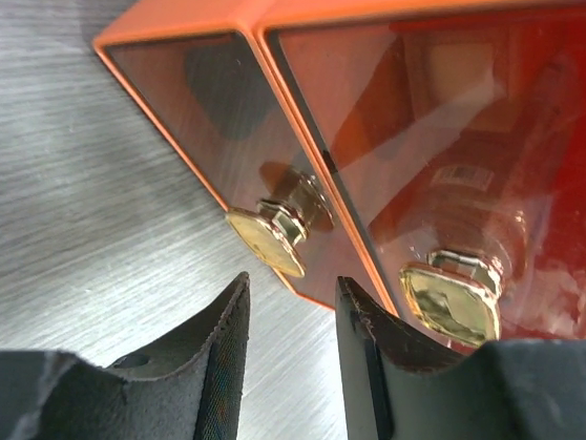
So how far away from us is the spot at 430,265 in this picture? Give it in millimetres.
109 millimeters

What's the camera's distance to the spot at 100,138? Give it in millimetres.
143 millimeters

What's the depth of the spot at 350,38 in this frame? Give it in millimetres.
75 millimeters

Distance of the spot at 206,25 from the lens? Give it in millimetres.
95 millimeters

Estimate the distance from the camera to the spot at 517,193. Give it in millimetres.
82 millimeters

Are the camera and the spot at 279,292 more than 200 millimeters apart? Reply YES or NO.
YES

what depth is the spot at 523,238 at
Give it in millimetres.
92 millimeters

Calculate the distance from the spot at 279,292 to the spot at 350,38. Give it in millimetres.
179 millimeters

